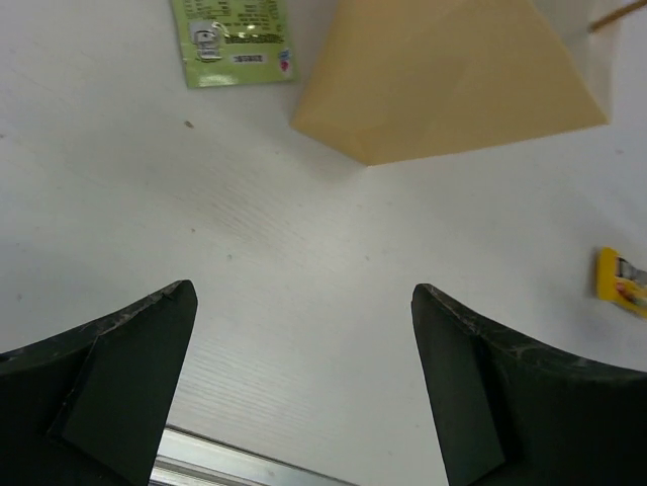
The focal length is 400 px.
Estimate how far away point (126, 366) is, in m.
0.10
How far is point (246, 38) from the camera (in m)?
0.31
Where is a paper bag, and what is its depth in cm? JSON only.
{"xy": [417, 78], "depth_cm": 21.5}
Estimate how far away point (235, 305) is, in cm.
31.6
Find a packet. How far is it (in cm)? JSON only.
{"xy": [235, 41], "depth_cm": 30.5}
